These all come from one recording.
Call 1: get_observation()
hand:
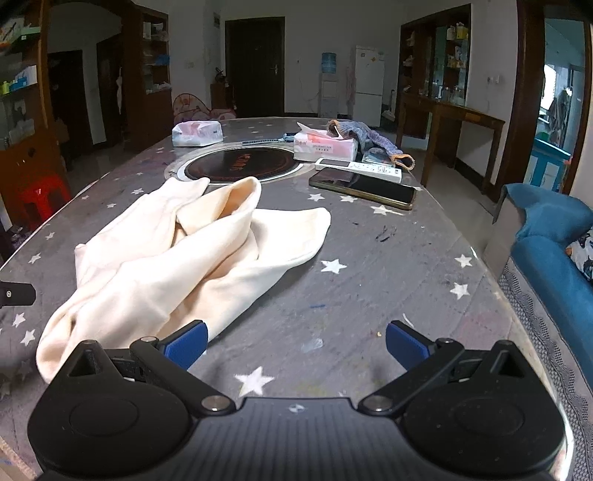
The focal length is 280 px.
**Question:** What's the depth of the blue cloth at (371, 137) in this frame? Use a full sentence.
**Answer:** The blue cloth at (371, 137) lies at roughly 52 centimetres from the camera.

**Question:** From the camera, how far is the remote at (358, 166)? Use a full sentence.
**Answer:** The distance from the camera to the remote at (358, 166) is 45 centimetres.

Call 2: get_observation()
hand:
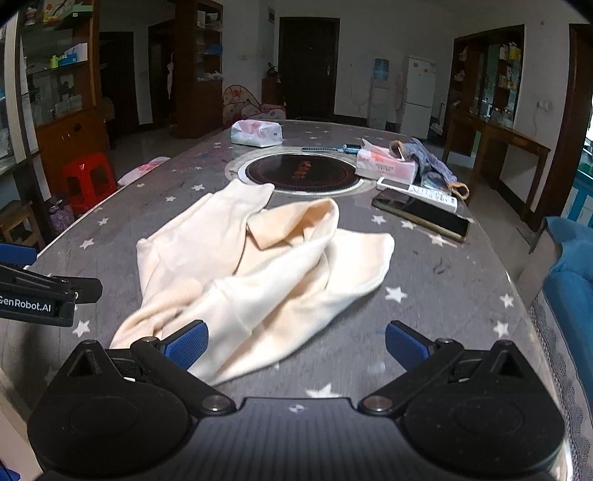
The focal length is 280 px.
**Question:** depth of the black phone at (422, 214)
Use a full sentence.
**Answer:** Along the camera's viewing axis, the black phone at (422, 214) is 39 centimetres out.

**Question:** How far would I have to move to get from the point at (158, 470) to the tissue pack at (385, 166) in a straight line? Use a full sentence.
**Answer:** Measured point to point, the point at (158, 470) and the tissue pack at (385, 166) are 54 centimetres apart.

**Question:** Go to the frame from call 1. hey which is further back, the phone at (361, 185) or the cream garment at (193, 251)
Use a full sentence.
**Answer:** Comparing how far the phone at (361, 185) and the cream garment at (193, 251) are from the camera, the farther is the phone.

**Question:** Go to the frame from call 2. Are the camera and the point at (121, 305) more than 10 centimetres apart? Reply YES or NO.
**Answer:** YES

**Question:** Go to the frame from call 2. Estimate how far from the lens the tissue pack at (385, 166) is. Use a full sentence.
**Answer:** The camera depth at the tissue pack at (385, 166) is 49 centimetres.

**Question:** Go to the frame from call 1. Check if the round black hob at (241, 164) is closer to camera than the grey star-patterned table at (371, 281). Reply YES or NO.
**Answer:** NO

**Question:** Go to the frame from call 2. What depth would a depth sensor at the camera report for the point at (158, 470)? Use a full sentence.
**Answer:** The camera is separated from the point at (158, 470) by 3 centimetres.

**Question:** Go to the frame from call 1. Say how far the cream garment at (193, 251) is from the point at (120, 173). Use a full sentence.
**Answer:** Measured point to point, the cream garment at (193, 251) and the point at (120, 173) are 51 centimetres apart.

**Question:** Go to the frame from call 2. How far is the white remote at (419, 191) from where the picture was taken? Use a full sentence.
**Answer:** The white remote at (419, 191) appears at a camera distance of 45 centimetres.

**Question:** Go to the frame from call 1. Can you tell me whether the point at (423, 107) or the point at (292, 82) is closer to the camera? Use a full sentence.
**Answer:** Comparing how far the point at (423, 107) and the point at (292, 82) are from the camera, the nearer is the point at (423, 107).

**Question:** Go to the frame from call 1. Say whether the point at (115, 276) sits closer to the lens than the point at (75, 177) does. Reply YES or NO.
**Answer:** YES

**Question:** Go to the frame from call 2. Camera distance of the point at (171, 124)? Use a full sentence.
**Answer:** The point at (171, 124) has a depth from the camera of 350 centimetres.

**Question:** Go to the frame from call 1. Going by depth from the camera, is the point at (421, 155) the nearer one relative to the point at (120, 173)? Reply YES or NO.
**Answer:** NO

